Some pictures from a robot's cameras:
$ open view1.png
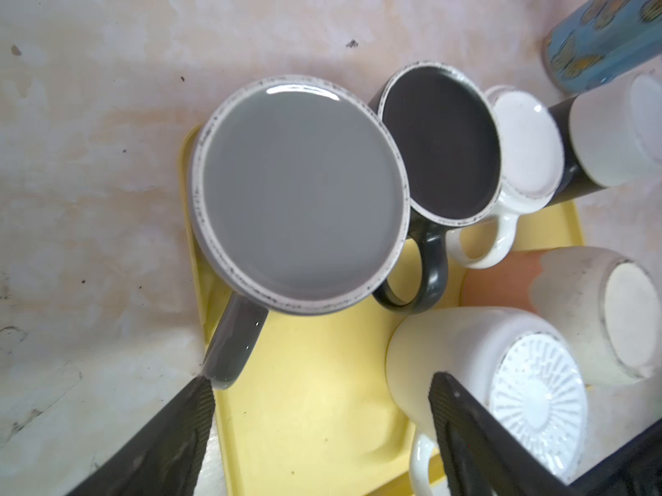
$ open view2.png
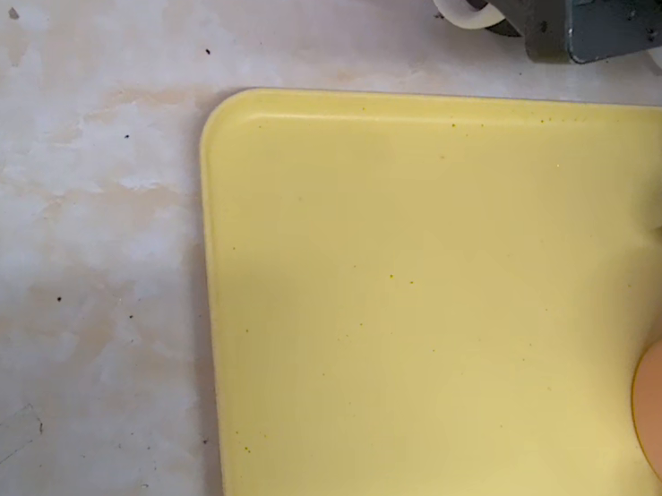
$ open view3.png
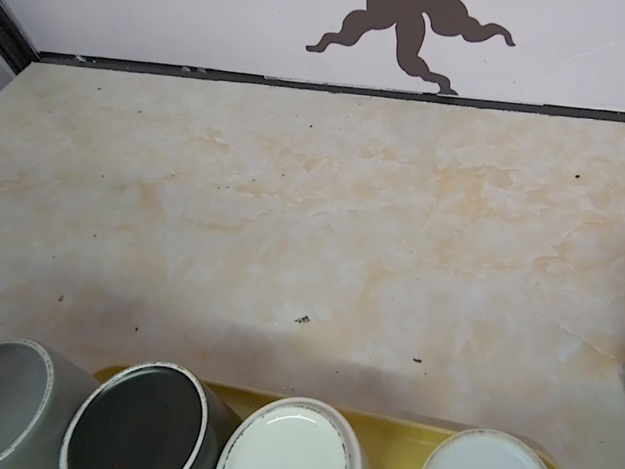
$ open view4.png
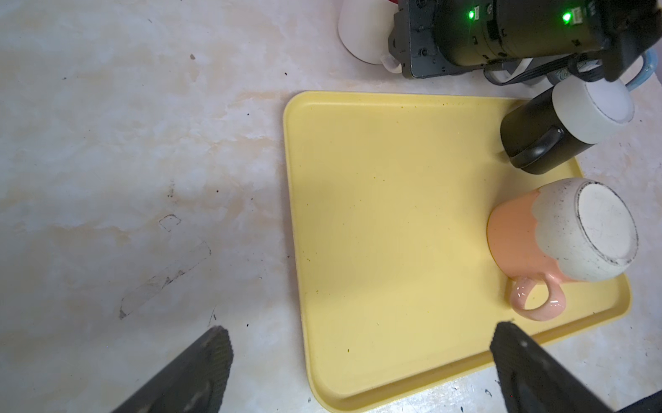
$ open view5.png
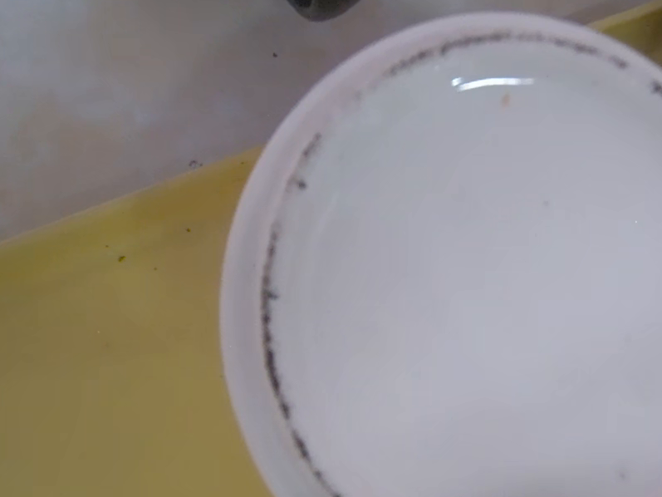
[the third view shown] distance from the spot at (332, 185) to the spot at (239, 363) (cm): 20
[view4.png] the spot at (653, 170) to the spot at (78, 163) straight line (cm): 73
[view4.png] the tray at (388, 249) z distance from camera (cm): 27
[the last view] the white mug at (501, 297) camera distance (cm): 7
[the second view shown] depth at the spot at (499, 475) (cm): 27
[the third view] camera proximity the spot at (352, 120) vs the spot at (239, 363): spot at (239, 363)
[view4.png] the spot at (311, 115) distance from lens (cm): 29
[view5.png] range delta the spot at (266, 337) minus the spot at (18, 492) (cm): -8
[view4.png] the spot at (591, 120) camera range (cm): 25
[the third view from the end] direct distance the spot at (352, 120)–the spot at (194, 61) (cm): 27
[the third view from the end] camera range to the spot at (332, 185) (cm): 49
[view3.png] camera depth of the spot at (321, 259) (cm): 44
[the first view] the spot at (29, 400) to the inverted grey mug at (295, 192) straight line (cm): 18
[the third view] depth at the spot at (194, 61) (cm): 70
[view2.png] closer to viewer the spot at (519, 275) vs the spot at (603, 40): spot at (603, 40)
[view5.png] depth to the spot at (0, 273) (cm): 16
